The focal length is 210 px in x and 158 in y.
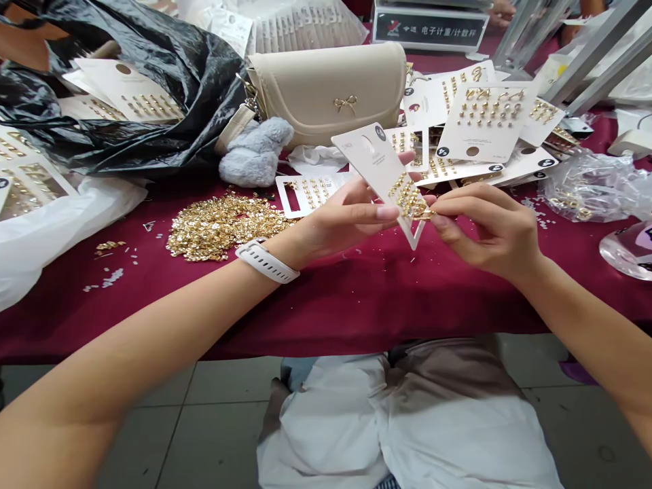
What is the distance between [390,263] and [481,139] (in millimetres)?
223

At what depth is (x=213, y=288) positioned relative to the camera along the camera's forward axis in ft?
0.57

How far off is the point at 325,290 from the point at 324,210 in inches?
4.49

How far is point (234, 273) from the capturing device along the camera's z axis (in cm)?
17.7

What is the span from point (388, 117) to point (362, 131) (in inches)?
9.00

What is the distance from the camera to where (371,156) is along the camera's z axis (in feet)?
0.45

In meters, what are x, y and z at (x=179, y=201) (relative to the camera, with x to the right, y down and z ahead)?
(-0.172, -0.069, 0.291)

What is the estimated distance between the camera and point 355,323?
0.19 m

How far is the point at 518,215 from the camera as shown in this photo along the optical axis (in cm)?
11.7

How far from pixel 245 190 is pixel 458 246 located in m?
0.27

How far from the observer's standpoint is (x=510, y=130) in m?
0.21

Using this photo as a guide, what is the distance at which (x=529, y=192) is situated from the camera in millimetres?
262

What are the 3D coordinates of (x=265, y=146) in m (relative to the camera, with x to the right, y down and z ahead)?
(-0.068, -0.152, 0.266)

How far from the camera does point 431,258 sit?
0.22m

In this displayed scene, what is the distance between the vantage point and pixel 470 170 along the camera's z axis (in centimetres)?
23.8

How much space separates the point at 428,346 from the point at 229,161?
1.439ft

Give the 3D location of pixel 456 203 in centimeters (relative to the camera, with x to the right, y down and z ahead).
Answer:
(8.6, -3.6, 12.8)
